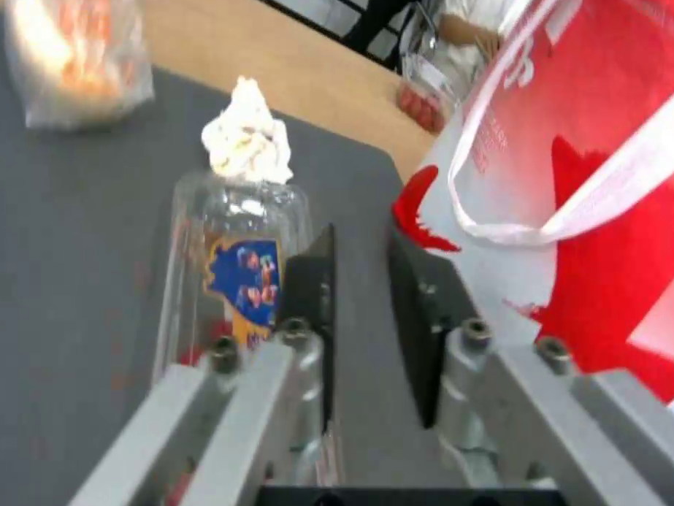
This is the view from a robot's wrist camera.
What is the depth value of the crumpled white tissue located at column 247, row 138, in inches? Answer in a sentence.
The crumpled white tissue located at column 247, row 138 sits about 13.6 in away.
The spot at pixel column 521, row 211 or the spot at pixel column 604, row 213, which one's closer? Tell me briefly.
The spot at pixel column 604, row 213.
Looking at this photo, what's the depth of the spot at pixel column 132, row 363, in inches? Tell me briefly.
Depth: 8.6 in.
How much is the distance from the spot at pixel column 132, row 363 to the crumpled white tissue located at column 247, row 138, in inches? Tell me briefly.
Estimated: 7.5 in.
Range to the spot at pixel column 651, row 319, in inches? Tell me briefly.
Around 8.5 in.
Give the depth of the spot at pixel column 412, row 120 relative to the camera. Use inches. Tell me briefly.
26.9 in or so.
